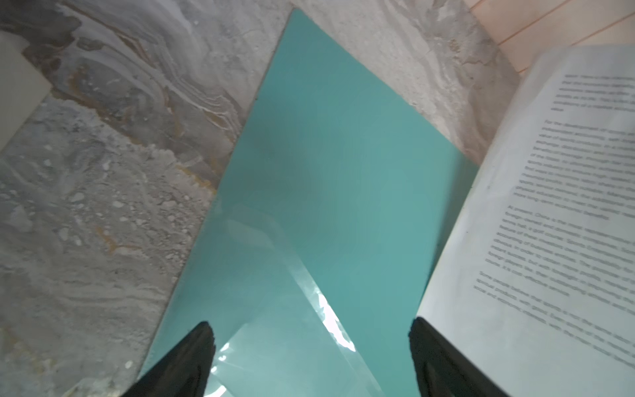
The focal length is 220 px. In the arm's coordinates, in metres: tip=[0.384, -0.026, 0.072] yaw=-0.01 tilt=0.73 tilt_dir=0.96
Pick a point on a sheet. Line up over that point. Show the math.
Sheet: pixel (530, 295)
Where the gripper would land: (268, 297)
Gap right in the picture: about 0.202 m
Gap up in the picture: about -0.009 m
Picture right, in the arm's axes = (cos(yaw), sin(yaw)) = (cos(-0.01), sin(-0.01)) = (1.000, -0.010)
Picture up, in the arm's axes = (-sin(yaw), cos(yaw)) = (0.010, 1.000)
Move = gap right * picture right + gap up * picture up = 0.202 * (1.000, -0.010) + (-0.009) * (0.010, 1.000) = (0.202, -0.011) m
Target = tip + move = (0.384, -0.026) + (0.202, -0.011) = (0.586, -0.037) m
Length of the move = sqrt(0.202^2 + (-0.011)^2) = 0.202 m
Lined up already (within 0.02 m)? 0.202 >= 0.02, so no
